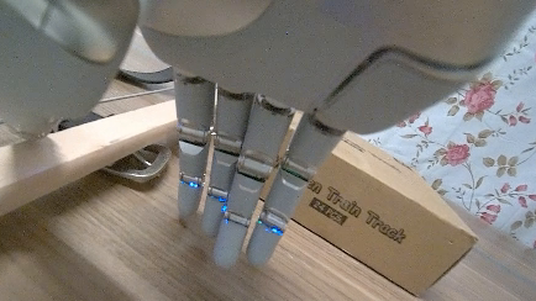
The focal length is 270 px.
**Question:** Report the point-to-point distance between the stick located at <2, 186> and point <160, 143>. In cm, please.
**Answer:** 12.6

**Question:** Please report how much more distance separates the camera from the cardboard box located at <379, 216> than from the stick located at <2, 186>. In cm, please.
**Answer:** 15.0

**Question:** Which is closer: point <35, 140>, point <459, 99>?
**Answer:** point <35, 140>

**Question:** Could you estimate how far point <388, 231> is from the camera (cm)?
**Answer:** 24.3

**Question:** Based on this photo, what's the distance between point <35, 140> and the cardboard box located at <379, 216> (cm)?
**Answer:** 24.2

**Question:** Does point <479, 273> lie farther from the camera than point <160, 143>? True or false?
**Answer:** True.

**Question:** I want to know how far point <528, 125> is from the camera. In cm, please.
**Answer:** 68.2

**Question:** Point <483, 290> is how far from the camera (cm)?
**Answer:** 35.5

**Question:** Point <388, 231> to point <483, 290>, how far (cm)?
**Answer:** 20.0

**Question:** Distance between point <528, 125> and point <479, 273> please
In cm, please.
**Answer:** 44.1

